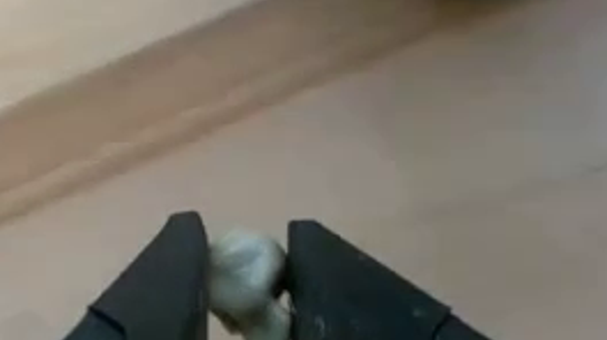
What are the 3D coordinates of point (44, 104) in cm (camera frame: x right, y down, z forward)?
(-5.7, -1.4, 15.8)

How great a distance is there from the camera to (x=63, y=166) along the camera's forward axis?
0.518ft

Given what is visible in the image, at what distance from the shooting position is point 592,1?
153 millimetres

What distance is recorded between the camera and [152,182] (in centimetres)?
15.7

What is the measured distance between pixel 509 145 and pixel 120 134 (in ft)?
0.259

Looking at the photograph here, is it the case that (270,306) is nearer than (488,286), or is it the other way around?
(270,306)

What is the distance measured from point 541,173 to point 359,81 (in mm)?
39

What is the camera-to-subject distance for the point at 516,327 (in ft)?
0.501

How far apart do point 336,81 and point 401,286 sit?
0.076 m

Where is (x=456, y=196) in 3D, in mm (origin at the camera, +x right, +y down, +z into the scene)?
(29, 5, 154)

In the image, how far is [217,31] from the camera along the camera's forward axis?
156 millimetres

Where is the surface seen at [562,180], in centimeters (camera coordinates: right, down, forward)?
(4.8, 0.2, 15.3)

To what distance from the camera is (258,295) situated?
0.106 metres

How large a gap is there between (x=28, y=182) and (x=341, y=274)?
0.096m

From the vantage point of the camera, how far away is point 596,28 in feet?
0.500

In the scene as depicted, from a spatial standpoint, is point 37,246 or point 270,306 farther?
point 37,246

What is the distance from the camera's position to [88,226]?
0.157 meters

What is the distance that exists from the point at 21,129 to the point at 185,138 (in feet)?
0.123

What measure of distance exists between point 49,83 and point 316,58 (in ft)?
0.193

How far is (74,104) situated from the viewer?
0.158m
